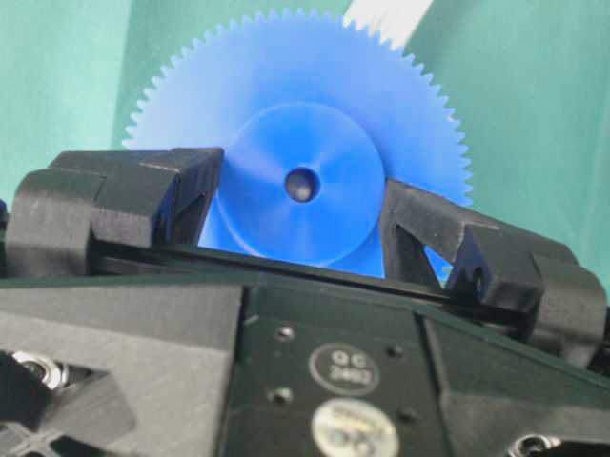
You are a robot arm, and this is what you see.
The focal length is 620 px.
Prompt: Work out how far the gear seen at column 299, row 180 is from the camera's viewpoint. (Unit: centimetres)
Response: 18.2

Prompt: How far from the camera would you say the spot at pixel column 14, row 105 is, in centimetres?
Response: 26.4

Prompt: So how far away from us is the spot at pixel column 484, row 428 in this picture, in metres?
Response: 0.087

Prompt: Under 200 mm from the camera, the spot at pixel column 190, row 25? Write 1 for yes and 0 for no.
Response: 0

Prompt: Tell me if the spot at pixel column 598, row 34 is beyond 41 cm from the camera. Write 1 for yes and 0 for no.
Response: 0

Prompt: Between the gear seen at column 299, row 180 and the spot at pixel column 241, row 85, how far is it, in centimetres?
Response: 3.2

